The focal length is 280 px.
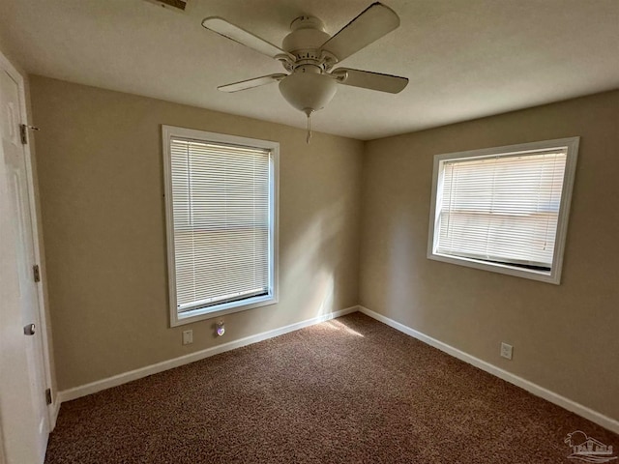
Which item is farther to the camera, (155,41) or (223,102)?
(223,102)

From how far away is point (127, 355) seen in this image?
2.30m

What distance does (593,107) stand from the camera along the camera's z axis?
6.28ft

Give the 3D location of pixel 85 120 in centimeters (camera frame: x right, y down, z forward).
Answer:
(-157, -78, 196)

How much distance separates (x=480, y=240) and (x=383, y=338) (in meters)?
1.45

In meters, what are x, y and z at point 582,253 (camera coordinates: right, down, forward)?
(1.95, 0.16, 2.00)

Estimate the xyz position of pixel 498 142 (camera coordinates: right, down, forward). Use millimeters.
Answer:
(1617, -765, 2400)

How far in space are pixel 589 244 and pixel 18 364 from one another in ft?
10.4

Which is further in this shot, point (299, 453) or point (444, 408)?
point (444, 408)

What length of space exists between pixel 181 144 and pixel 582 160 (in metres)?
3.05

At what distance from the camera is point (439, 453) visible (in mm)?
1729

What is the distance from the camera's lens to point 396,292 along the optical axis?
3.38 m

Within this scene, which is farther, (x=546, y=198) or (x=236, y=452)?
(x=546, y=198)

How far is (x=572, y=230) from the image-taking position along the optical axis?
2.04 metres

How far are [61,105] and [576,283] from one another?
3802mm

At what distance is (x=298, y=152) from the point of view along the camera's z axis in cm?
305

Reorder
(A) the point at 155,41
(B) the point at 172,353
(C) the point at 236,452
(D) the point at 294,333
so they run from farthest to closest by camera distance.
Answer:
(D) the point at 294,333
(B) the point at 172,353
(C) the point at 236,452
(A) the point at 155,41

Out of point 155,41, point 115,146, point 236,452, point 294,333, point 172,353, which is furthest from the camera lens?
point 294,333

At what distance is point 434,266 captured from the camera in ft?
9.70

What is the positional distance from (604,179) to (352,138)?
7.59 feet

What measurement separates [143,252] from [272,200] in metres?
1.26

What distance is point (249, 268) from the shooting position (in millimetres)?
2949

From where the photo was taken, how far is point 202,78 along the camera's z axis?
5.92ft
